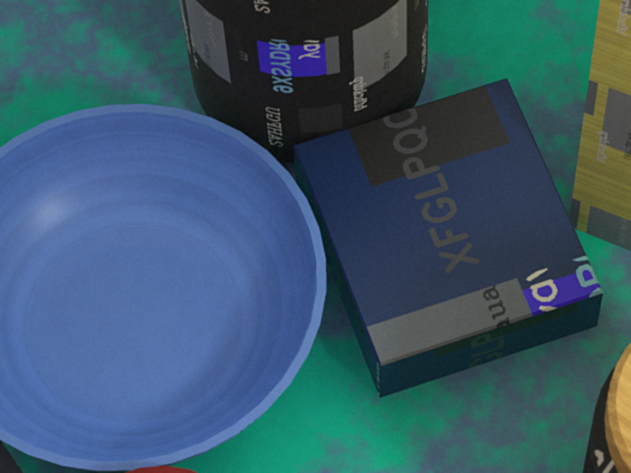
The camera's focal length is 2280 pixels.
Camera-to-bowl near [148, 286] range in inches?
around 29.4 inches
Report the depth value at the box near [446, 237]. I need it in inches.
around 28.6 inches
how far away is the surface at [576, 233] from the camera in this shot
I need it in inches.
around 28.6 inches
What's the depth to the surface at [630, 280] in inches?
around 29.4 inches
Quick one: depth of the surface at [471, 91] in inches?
around 29.6 inches
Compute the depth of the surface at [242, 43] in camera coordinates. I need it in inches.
around 27.7 inches
